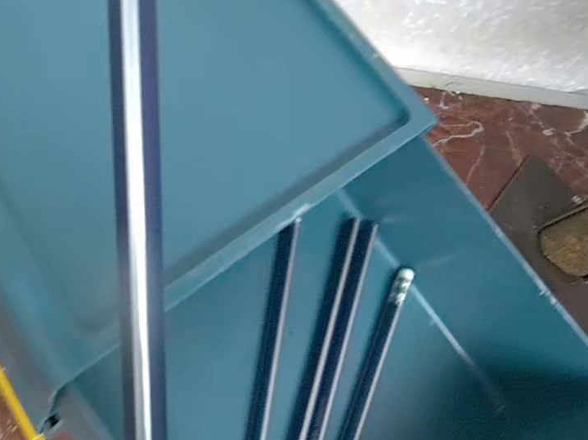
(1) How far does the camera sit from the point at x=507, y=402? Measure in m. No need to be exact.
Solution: Close to 0.30 m.
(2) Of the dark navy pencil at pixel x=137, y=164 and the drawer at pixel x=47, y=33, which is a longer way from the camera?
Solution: The drawer, it's more distant.
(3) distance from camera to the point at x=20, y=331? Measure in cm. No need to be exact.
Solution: Depth: 14 cm.
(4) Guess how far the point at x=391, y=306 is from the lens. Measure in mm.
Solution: Roughly 294 mm from the viewpoint.
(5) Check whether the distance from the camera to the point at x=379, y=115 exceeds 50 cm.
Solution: No.
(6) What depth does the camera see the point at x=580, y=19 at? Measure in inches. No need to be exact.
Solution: 26 in or so.
